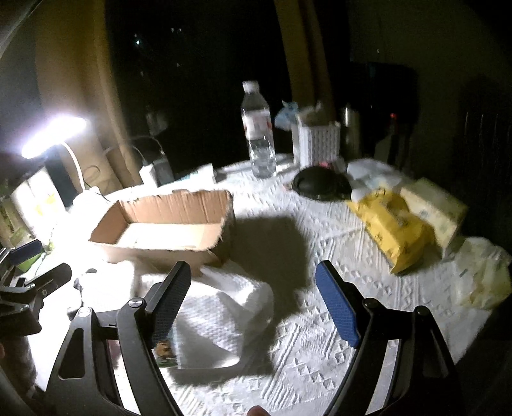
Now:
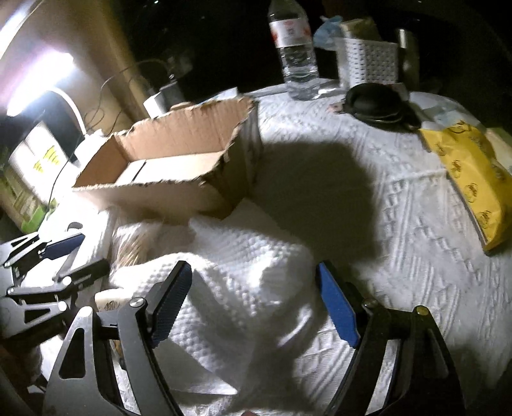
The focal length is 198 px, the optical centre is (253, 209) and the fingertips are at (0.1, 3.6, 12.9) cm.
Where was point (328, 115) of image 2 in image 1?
[281, 193]
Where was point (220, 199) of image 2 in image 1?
[216, 259]
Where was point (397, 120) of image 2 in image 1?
[331, 194]
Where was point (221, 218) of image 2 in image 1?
[218, 267]
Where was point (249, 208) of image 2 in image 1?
[232, 265]
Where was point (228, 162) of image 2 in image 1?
[222, 241]
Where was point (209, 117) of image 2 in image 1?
[199, 200]
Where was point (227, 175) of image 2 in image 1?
[221, 247]
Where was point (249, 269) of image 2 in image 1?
[237, 294]
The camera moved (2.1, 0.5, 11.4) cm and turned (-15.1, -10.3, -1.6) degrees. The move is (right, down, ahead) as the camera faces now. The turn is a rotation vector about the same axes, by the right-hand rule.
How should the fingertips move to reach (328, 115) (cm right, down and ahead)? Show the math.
In image 1: (281, 193)
Lens distortion: too large to triangulate
Depth by eye ≈ 25.1 cm
Right of the camera ≈ 10.9 cm
Down from the camera ≈ -13.7 cm
Offset = (right, down, depth) − fingertips = (10.9, -13.7, 25.1) − (0.1, 3.6, 12.9) = (10.8, -17.3, 12.2) cm
Between the fingers? no
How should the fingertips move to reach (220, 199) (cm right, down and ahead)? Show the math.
In image 1: (216, 259)
Lens distortion: small
Corrected for the turn = (216, 259) rotated by (15.1, 10.3, 1.6) degrees = (252, 205)
Disparity in x = 252 − 220 = 32 px
Pixels from centre = 252 − 253 = -1 px
Depth = (focal length × move right − pixels from centre × move ahead) / disparity = (198 × 2.1 − (-1) × 11.4) / 32 = (415.8 − (-11.4)) / 32 = 427.2 / 32 = 13.3 cm
Right of the camera = (x − centre x) × depth / focal length = (220 − 253) × 13.3 / 198 = -2.2 cm
Down from the camera = (y − centre y) × depth / focal length = (199 − 209) × 13.3 / 198 = -0.7 cm
Offset = (right, down, depth) − fingertips = (-2.2, -0.7, 13.3) − (0.1, 3.6, 12.9) = (-2.3, -4.3, 0.4) cm
Between the fingers? no
